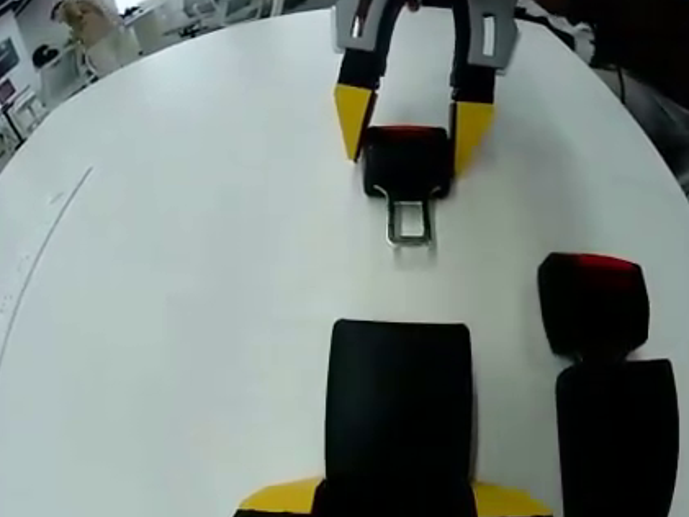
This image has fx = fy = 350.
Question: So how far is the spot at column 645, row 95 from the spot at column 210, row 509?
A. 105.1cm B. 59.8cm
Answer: A

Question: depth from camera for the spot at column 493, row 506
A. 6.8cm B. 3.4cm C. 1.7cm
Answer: A

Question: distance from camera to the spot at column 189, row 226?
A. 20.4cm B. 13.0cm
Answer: A

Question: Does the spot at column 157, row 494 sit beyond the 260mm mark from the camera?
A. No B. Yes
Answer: A

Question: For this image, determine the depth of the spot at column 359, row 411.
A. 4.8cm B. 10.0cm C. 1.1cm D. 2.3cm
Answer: B

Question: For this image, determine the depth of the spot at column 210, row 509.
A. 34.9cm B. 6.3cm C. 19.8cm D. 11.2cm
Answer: D

